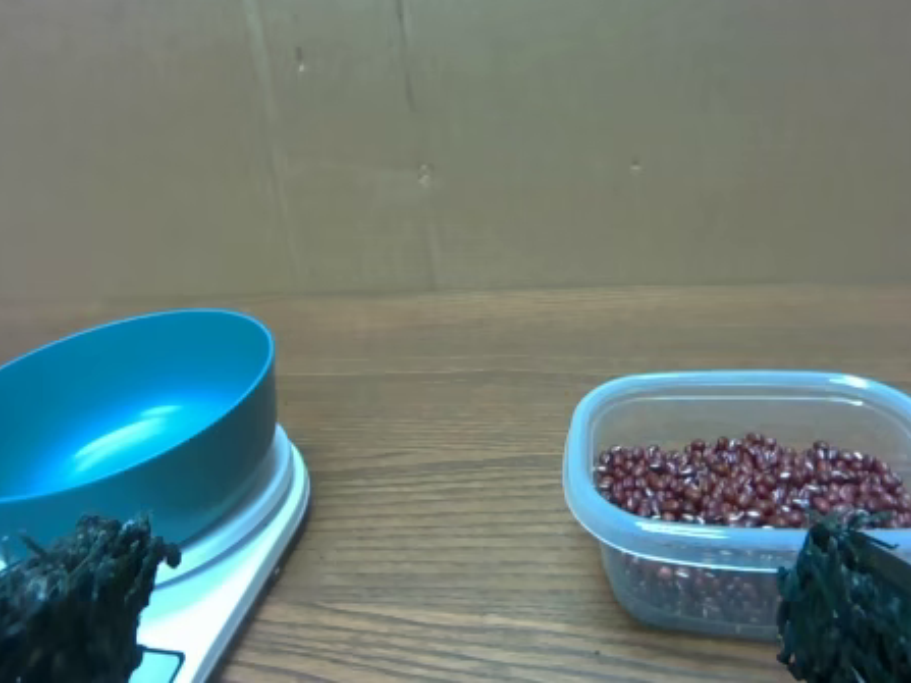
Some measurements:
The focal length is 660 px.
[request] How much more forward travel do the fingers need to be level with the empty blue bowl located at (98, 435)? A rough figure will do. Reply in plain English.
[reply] The forward distance from the fingertips along the tool axis to the empty blue bowl located at (98, 435) is 10 in.
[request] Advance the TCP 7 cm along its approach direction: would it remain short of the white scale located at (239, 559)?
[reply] yes
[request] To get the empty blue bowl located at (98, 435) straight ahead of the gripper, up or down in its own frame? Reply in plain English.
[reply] For pointing at the empty blue bowl located at (98, 435), the required vertical shift in the gripper's frame is down.
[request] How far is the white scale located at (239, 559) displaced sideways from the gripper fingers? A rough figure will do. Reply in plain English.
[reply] To line the gripper up with the white scale located at (239, 559), it needs to move 5 in left.
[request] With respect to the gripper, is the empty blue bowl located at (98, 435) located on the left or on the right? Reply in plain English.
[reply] In the photo, the empty blue bowl located at (98, 435) is found to the left of the gripper.
